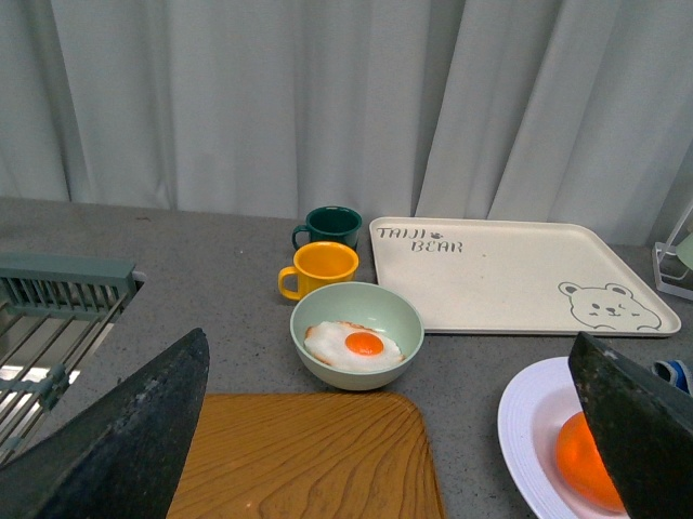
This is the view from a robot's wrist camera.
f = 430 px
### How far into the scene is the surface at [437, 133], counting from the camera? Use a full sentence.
The surface at [437, 133] lies at roughly 0.625 metres from the camera.

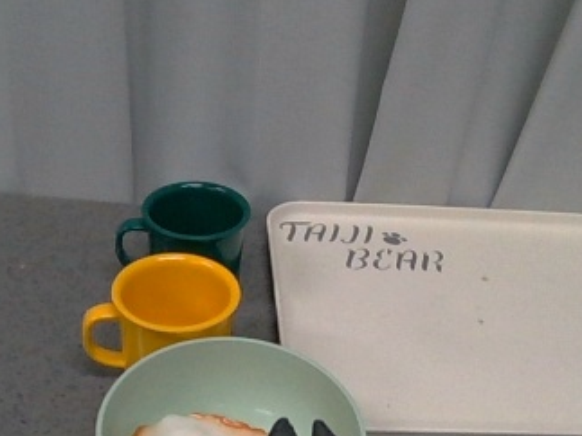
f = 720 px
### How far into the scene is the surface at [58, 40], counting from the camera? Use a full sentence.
The surface at [58, 40] lies at roughly 0.565 metres from the camera.

